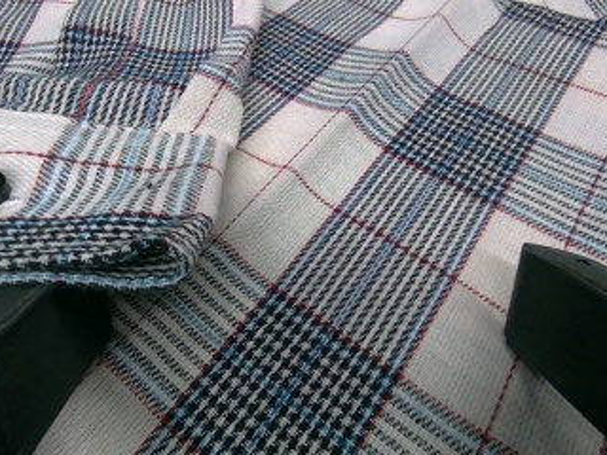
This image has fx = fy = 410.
The z-distance from the camera to the surface at <147, 334> is 91mm.
The distance between the lens and the surface at <431, 55> is 149mm.
distance from the surface at <433, 300> to the surface at <332, 198> is roughly 37mm
Relative to the camera, the surface at <332, 198> sits at a depth of 115mm.
The surface at <509, 220> is more remote from the camera than the surface at <255, 351> by 24mm.
